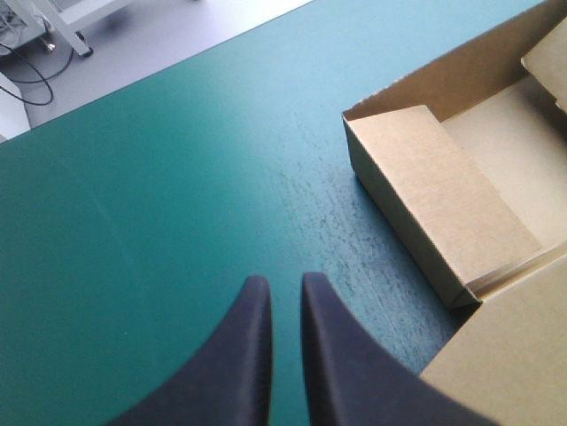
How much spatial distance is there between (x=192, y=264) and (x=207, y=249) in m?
0.024

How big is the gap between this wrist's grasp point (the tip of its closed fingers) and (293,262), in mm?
362

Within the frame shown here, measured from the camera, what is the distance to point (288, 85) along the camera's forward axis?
58.0 cm

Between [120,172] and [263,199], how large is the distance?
205mm

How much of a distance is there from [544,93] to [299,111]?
0.277 metres

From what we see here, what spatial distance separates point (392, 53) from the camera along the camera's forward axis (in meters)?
0.561

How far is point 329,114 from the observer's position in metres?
0.547

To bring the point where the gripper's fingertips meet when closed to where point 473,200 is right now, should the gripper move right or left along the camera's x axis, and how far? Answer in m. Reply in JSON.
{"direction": "right", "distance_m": 0.173}

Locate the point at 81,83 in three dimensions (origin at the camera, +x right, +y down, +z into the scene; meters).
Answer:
(-0.743, -0.402, 1.660)

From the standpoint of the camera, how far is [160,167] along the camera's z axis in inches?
22.54

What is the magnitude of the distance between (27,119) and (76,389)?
146.0 centimetres

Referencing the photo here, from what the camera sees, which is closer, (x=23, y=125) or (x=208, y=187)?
(x=208, y=187)

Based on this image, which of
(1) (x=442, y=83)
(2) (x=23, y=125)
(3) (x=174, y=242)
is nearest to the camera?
(1) (x=442, y=83)

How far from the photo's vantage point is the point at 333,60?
1.900ft

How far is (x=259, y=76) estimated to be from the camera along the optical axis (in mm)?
597

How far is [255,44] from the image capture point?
62.1 cm

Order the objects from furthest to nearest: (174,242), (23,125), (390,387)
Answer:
(23,125) → (174,242) → (390,387)

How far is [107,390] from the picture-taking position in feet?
1.541

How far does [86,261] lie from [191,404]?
529mm

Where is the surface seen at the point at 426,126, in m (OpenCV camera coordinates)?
(0.146, -0.064, 0.439)

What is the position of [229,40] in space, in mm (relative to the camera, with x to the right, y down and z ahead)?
(-73, -218, 638)

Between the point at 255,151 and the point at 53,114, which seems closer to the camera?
the point at 255,151

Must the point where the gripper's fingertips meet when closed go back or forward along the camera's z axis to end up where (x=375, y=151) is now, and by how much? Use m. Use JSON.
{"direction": "forward", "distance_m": 0.285}

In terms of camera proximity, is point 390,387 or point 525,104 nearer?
point 390,387

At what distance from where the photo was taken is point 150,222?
0.542 metres

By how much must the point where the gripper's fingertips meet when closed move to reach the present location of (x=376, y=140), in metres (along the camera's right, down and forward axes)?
(0.089, -0.079, 0.292)

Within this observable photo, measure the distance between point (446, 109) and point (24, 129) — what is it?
5.212ft
